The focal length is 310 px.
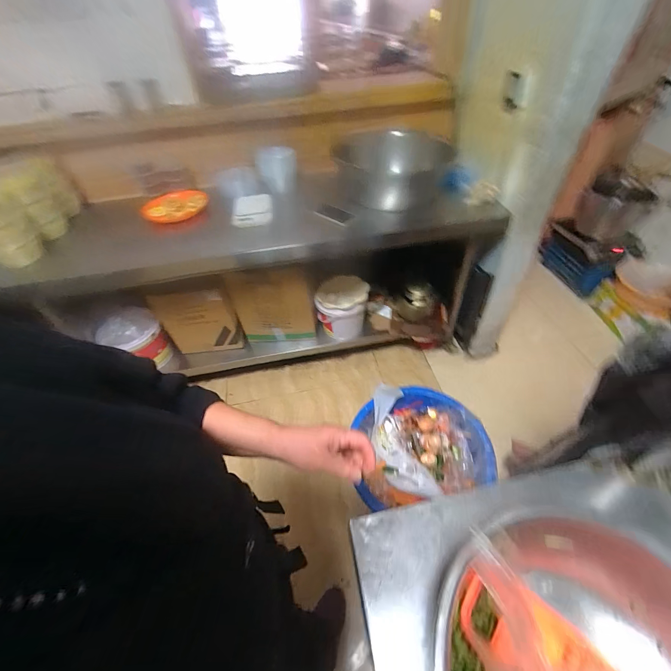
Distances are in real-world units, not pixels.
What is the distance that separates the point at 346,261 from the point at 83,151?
120.7 cm

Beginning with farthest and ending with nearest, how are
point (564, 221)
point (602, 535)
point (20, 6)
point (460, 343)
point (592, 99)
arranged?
1. point (564, 221)
2. point (460, 343)
3. point (20, 6)
4. point (592, 99)
5. point (602, 535)

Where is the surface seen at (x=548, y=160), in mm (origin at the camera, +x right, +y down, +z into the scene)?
(721, -595, 1020)

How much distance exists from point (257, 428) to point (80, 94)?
1558 millimetres

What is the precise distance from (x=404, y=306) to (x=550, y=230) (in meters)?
1.332

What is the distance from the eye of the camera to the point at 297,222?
1208mm

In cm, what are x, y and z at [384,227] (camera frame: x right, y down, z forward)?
(20.9, -46.4, 131.6)

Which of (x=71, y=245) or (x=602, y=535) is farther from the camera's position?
(x=71, y=245)

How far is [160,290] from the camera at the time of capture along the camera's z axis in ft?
4.328

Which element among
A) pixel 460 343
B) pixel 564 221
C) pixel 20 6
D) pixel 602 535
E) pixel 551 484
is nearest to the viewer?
pixel 602 535

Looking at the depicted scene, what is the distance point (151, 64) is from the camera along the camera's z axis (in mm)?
1155

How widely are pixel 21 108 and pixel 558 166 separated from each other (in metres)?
1.935

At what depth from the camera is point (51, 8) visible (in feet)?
3.522

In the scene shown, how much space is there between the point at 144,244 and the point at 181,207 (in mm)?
209

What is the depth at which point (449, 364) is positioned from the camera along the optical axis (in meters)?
1.683

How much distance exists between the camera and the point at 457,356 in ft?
5.613

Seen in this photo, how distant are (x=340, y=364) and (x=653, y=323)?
1.680 meters

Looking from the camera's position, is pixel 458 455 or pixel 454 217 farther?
pixel 454 217

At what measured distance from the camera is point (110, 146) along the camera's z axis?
128.3 centimetres

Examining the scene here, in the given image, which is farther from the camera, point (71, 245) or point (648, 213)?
point (648, 213)

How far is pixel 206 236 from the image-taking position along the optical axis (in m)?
1.319

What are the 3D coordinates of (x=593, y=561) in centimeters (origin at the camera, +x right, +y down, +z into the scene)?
(33.5, 29.3, 39.7)

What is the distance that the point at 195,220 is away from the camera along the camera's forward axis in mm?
1308
